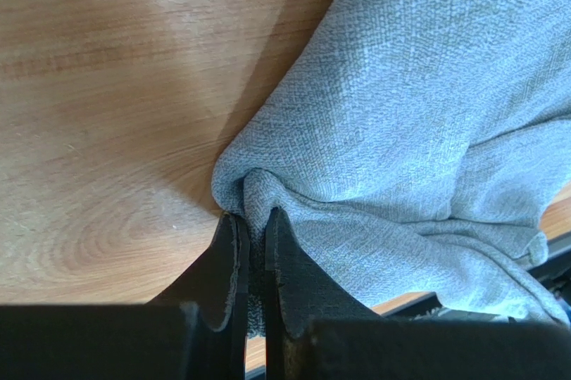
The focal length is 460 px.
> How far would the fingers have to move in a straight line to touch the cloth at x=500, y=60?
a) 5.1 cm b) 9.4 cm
b)
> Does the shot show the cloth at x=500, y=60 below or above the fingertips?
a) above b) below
a)
